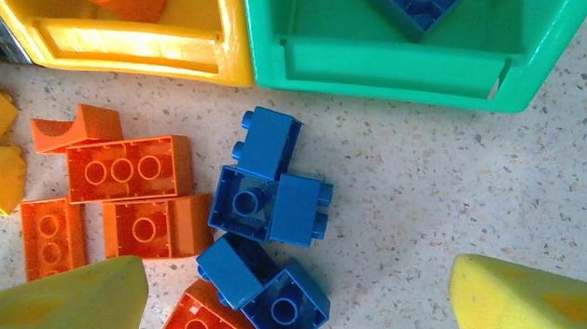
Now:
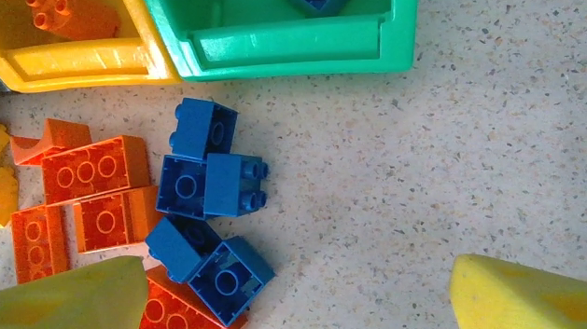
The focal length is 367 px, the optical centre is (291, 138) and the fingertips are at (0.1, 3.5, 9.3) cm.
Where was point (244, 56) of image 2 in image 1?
[339, 72]
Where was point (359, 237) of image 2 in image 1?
[422, 272]
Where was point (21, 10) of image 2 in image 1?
out of view
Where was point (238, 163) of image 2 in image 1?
[316, 190]
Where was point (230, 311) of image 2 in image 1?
out of view
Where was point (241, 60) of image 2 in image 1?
[333, 75]
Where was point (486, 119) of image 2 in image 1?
[571, 169]
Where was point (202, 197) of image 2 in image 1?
[266, 219]
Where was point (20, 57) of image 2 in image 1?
[55, 28]
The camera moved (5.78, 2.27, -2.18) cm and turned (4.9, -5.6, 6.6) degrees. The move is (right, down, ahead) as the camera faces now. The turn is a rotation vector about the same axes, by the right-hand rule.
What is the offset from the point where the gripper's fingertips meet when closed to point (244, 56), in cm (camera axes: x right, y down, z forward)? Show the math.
In image 1: (339, 72)
Lens distortion: small
Corrected for the turn = (339, 72) rotated by (-4.9, 5.6, -6.6) degrees = (369, 96)
Parallax in x = 369 - 244 = 125 px
Pixels from centre = 369 - 291 = 78 px
Depth = (focal length × move right - pixels from centre × move ahead) / parallax = (367 × 5.78 - 78 × (-2.18)) / 125 = (2121.26 - (-170.04)) / 125 = 2291.3 / 125 = 18.3 cm
Right of the camera = (x - centre x) × depth / focal length = (244 - 291) × 18.3 / 367 = -2.3 cm
Down from the camera = (y - centre y) × depth / focal length = (56 - 138) × 18.3 / 367 = -4.1 cm
Offset = (right, down, depth) - fingertips = (-2.3, -4.1, 18.3) - (0.1, 3.5, 9.3) = (-2.4, -7.6, 9.0) cm
Between the fingers? no
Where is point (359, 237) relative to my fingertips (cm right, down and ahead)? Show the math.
In image 1: (422, 272)
Lens distortion: small
Corrected for the turn = (422, 272) rotated by (-4.9, 5.6, -6.6) degrees = (487, 296)
Parallax in x = 487 - 359 = 128 px
Pixels from centre = 487 - 291 = 196 px
Depth = (focal length × move right - pixels from centre × move ahead) / parallax = (367 × 5.78 - 196 × (-2.18)) / 128 = (2121.26 - (-427.28)) / 128 = 2548.54 / 128 = 19.9 cm
Right of the camera = (x - centre x) × depth / focal length = (359 - 291) × 19.9 / 367 = 3.7 cm
Down from the camera = (y - centre y) × depth / focal length = (237 - 138) × 19.9 / 367 = 5.4 cm
Offset = (right, down, depth) - fingertips = (3.7, 5.4, 19.9) - (0.1, 3.5, 9.3) = (3.6, 1.9, 10.6) cm
Between the fingers? no
